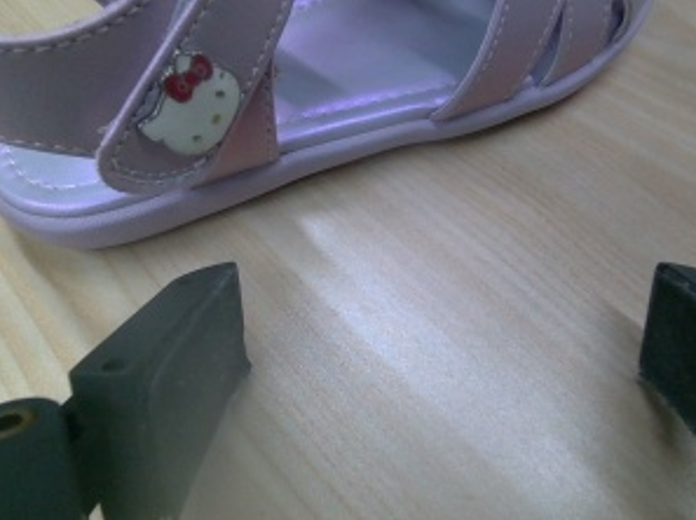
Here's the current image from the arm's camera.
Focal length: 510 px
From the camera, how far is the cartoon cat badge?
It's about 3.0 inches away.
What's the grasp width for the cartoon cat badge?
0.5 inches or so.
